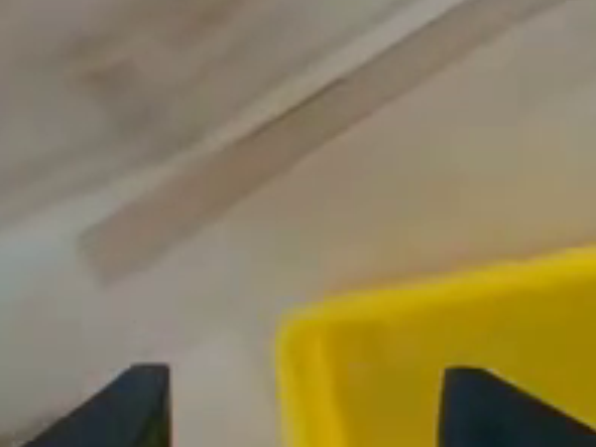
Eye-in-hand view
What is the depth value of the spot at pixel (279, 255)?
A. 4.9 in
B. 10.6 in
B.
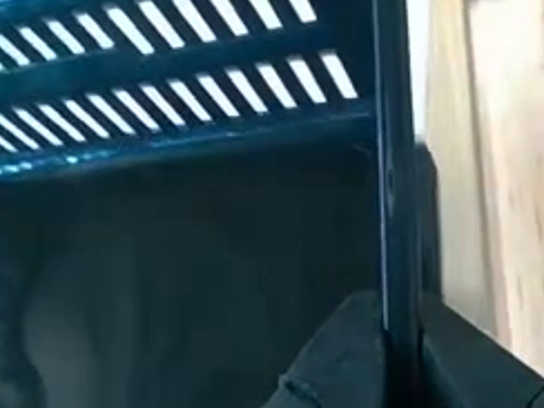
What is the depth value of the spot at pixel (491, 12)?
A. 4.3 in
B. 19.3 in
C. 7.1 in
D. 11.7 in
B.
